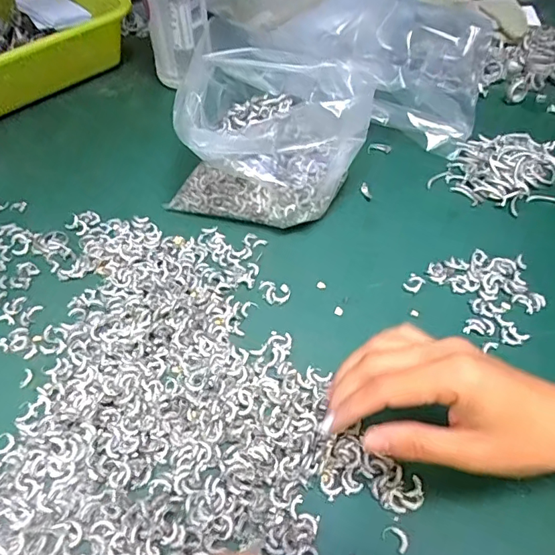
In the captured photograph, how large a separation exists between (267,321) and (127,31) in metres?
0.51

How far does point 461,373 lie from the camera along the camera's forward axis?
9.70 inches

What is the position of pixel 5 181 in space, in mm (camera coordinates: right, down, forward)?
(-262, -93, 487)

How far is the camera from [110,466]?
12.19 inches

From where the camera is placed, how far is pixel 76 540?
0.945 ft

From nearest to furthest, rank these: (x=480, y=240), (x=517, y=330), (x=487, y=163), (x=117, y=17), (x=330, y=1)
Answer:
(x=517, y=330) < (x=480, y=240) < (x=487, y=163) < (x=117, y=17) < (x=330, y=1)

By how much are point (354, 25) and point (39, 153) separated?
391 mm

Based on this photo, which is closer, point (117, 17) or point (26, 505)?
point (26, 505)

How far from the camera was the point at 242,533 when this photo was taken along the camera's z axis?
289mm

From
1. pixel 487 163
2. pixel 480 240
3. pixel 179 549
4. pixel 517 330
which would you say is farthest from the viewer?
pixel 487 163

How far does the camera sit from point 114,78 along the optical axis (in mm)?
602

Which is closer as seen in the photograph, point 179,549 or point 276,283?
point 179,549

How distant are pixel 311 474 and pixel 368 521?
42 millimetres

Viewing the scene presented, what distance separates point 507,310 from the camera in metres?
0.38

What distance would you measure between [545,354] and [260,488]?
0.22 meters

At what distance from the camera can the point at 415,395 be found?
0.25 m

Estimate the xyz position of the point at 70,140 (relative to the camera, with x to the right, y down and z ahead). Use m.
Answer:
(-0.221, -0.146, 0.537)

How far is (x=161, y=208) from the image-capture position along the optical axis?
461 millimetres

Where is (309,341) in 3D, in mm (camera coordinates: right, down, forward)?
(23, 47, 371)

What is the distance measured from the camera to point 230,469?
0.31 metres

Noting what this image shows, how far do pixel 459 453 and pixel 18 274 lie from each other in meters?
0.36

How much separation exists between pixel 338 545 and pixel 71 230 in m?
0.33

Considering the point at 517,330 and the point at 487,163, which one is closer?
the point at 517,330
